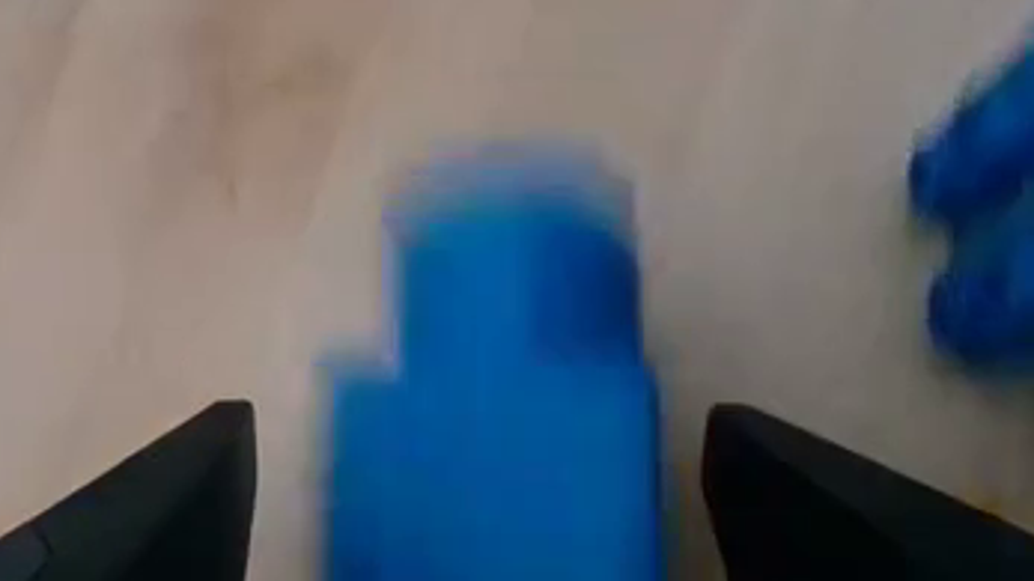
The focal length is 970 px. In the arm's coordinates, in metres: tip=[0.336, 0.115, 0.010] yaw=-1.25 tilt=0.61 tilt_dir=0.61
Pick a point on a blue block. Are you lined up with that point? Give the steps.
Blue block: pixel (493, 496)
Going straight down, the gripper lands at: (479, 460)
Offset right in the image ≈ 0.003 m
Offset up in the image ≈ -0.004 m
Image right, in the arm's axes = (cos(yaw), sin(yaw)) = (cos(-1.25), sin(-1.25)) = (0.315, -0.949)
Image up, in the arm's axes = (-sin(yaw), cos(yaw)) = (0.949, 0.315)
Move = offset right × image right + offset up × image up = 0.003 × (0.315, -0.949) + (-0.004) × (0.949, 0.315) = (-0.003, -0.004) m
Goal = tip + move = (0.336, 0.115) + (-0.003, -0.004) = (0.333, 0.111) m
Distance to move = √((-0.003)² + (-0.004)²) = 0.005 m
Lined up (within 0.02 m)? 0.005 < 0.02, so yes
